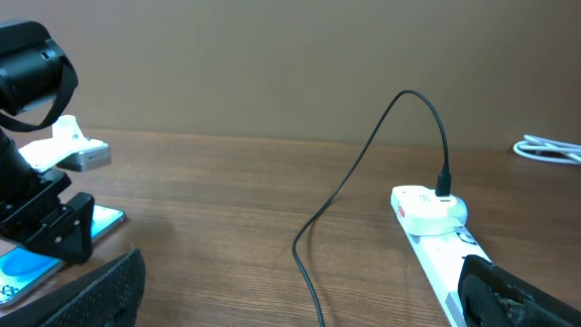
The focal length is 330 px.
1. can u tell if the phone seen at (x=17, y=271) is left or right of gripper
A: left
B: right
A
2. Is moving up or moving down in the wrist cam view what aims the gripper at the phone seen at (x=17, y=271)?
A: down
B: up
A
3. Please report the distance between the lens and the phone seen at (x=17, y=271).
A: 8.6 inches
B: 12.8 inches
B
